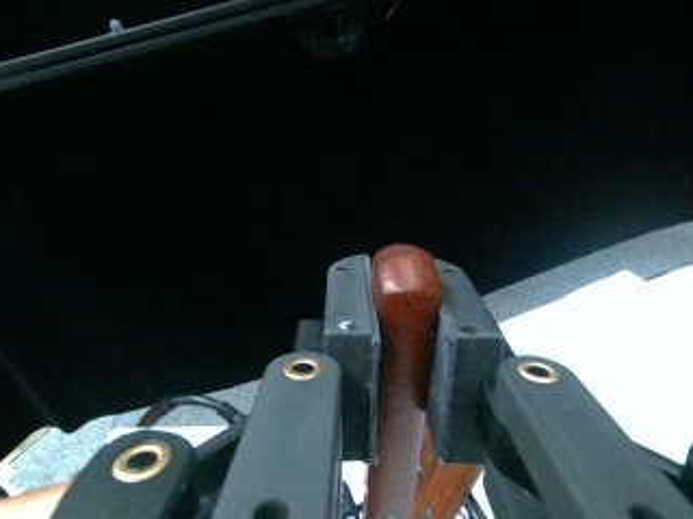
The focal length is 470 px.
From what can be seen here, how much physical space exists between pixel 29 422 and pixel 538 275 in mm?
1381

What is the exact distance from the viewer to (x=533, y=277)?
127.6 centimetres

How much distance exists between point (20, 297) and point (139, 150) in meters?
0.45

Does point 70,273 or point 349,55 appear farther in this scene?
point 70,273

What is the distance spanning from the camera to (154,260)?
103.3 centimetres

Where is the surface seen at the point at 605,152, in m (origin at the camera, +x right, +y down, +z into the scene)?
(0.625, -0.259, 1.132)

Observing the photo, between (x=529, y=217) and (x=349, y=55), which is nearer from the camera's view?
(x=349, y=55)

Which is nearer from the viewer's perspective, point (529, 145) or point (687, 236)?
point (529, 145)

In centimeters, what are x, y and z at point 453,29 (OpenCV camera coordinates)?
(21.0, -45.3, 92.0)

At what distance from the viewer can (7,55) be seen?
30.81 inches

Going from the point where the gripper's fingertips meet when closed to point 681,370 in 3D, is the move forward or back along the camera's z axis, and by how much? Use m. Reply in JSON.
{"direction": "forward", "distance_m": 0.266}

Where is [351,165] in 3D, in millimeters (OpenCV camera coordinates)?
(12, -202, 1012)

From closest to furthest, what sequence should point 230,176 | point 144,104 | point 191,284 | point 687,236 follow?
point 144,104
point 230,176
point 191,284
point 687,236

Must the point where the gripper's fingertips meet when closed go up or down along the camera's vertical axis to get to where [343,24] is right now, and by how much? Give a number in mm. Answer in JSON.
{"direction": "up", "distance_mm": 442}

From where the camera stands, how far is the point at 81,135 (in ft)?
2.91

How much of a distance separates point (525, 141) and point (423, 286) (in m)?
1.09

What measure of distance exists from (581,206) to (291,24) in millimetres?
828

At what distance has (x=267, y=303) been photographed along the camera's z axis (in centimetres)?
113.7

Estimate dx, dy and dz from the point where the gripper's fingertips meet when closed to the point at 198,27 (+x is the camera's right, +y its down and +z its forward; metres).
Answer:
(-0.257, -0.397, 0.672)

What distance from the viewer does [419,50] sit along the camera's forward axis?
3.038 feet

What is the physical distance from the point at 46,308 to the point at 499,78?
3.646 feet

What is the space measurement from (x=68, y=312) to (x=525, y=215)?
1.10 m

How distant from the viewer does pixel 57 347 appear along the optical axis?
1.10 metres

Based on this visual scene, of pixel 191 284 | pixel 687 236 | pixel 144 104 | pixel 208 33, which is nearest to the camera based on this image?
pixel 208 33

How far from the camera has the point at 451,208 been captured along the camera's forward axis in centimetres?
110.9

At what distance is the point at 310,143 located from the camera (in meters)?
0.97

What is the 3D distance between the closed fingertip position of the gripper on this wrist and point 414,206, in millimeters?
994
